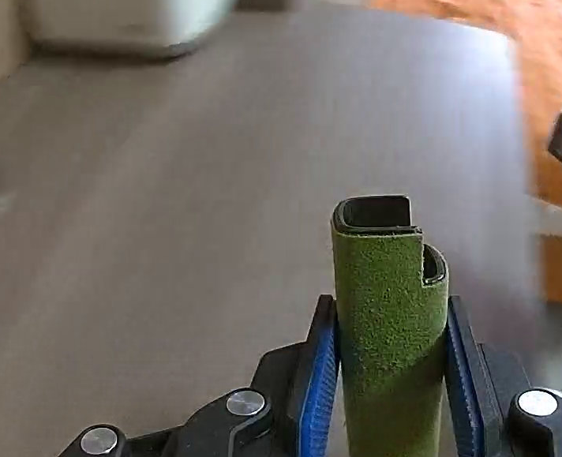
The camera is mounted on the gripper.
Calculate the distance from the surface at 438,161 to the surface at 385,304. 21.6 centimeters
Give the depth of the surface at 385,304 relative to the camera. 10.2 centimeters
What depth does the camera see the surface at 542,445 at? 6.6 centimeters
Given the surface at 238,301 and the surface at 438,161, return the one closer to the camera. the surface at 238,301
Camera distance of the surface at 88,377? 21.4 centimeters
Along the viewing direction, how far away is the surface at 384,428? 11.1 centimeters
